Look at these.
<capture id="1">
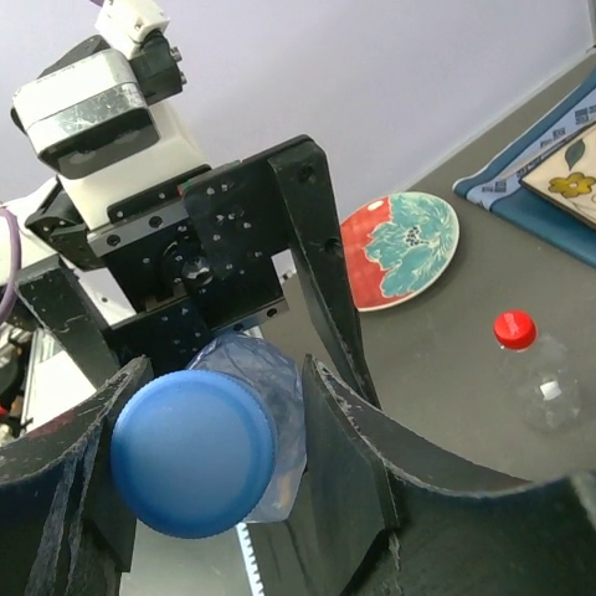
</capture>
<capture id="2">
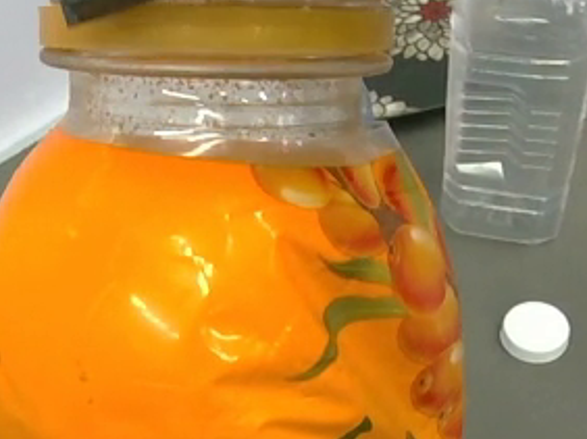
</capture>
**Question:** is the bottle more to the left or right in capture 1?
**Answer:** right

